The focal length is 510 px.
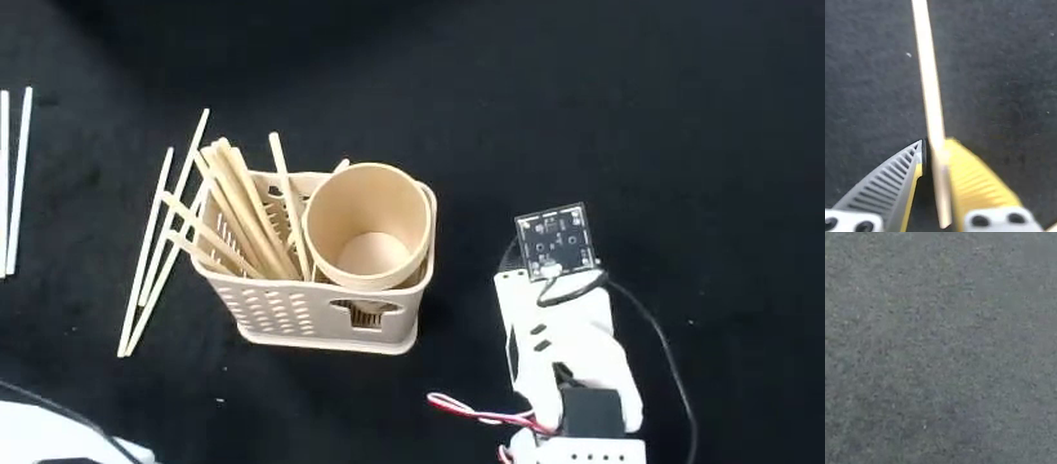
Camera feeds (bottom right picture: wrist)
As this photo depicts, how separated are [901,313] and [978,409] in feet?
0.18

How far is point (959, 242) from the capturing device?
0.25 meters

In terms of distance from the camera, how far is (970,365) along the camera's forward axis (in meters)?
0.21

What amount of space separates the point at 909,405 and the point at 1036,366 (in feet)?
0.19

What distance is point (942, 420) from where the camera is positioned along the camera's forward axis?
0.638 ft

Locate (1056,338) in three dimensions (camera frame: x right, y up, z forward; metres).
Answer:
(0.051, 0.004, 0.224)

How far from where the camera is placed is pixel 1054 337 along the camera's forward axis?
0.22 metres

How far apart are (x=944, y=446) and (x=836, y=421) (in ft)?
0.13

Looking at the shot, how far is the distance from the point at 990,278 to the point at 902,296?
0.139 feet

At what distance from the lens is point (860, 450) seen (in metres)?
0.18

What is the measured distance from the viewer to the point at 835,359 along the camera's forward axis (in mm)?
205

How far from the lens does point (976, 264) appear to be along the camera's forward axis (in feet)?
0.80

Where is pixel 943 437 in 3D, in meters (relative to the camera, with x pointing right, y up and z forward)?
(0.001, -0.033, 0.190)

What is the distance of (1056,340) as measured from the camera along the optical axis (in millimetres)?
223

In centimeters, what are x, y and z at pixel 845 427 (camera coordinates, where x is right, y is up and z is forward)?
(-3.4, -2.9, 18.9)

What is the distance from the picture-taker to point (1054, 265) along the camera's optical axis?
0.25 meters

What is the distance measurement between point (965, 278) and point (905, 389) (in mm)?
65

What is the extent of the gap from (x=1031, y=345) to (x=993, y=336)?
0.02 m
